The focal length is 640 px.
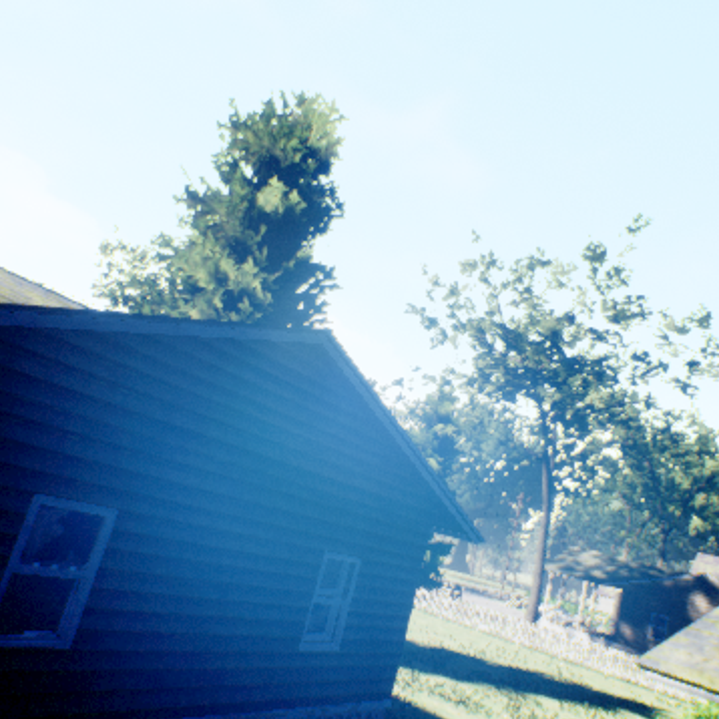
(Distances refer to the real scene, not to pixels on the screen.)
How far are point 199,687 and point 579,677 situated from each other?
991 inches

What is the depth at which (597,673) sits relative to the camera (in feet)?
106

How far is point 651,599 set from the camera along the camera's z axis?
134 ft

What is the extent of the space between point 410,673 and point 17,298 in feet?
55.6

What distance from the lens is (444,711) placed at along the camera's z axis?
17076mm

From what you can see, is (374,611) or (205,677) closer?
(205,677)

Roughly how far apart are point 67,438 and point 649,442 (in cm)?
6422

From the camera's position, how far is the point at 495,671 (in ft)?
82.7

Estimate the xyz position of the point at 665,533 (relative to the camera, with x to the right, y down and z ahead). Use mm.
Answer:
(29204, 16508, 59709)

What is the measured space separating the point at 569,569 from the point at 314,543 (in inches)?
1556

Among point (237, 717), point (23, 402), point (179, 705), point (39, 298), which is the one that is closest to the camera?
point (23, 402)

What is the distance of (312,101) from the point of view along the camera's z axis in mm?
27044

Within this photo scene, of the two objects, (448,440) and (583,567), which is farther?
(448,440)

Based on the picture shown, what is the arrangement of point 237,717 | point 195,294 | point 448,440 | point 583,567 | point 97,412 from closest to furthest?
point 97,412, point 237,717, point 195,294, point 583,567, point 448,440

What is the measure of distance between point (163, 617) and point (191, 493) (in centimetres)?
161

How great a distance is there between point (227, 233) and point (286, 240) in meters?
2.25

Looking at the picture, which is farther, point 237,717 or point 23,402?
point 237,717

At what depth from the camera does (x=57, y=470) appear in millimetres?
7289

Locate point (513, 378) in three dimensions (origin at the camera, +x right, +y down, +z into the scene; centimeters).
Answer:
(913, 112, 3755)

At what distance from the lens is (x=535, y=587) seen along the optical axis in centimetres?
3760

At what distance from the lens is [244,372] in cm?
925

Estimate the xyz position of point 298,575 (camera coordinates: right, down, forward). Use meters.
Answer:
(-0.96, 3.45, 10.30)

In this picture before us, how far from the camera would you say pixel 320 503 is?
1061cm
